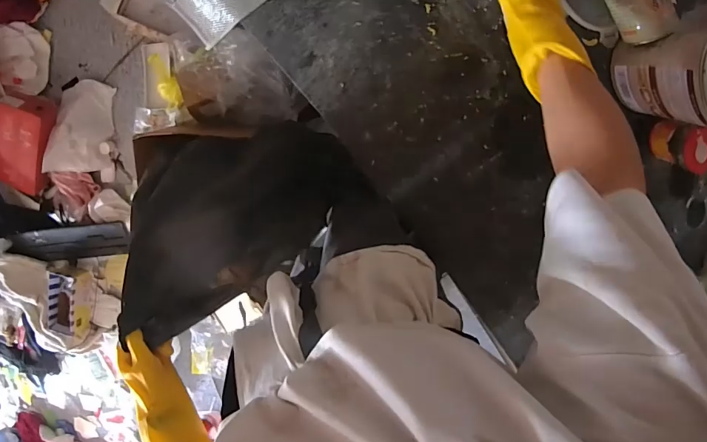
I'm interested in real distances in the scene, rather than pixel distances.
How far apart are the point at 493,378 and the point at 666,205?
65.6 cm

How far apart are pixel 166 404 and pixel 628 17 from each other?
2.566 ft

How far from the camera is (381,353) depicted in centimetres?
29.1

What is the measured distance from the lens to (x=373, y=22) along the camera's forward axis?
546 millimetres

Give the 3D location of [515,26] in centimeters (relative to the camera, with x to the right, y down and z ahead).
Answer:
(17.5, -20.8, 43.4)

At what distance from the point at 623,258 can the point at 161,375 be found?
1.608 ft

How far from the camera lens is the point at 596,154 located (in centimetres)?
31.0

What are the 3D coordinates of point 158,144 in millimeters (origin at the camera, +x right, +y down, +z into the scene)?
(-458, -186, 995)

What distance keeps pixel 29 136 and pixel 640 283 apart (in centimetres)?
145.6

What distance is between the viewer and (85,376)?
1.554 metres

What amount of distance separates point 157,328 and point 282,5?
0.433 metres

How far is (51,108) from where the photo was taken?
108.9 centimetres

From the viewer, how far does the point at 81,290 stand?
1309 millimetres

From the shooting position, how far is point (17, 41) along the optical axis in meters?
1.063

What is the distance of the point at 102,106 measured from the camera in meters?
1.237

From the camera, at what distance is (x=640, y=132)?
0.615 metres

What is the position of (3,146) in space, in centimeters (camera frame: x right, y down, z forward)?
(-108.0, -24.8, 109.2)
